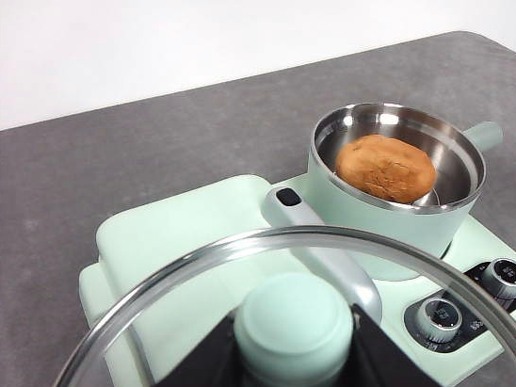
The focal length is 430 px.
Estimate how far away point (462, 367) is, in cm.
33.3
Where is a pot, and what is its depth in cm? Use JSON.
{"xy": [372, 214], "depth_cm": 34.4}
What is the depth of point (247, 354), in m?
0.11
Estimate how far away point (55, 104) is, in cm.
60.1
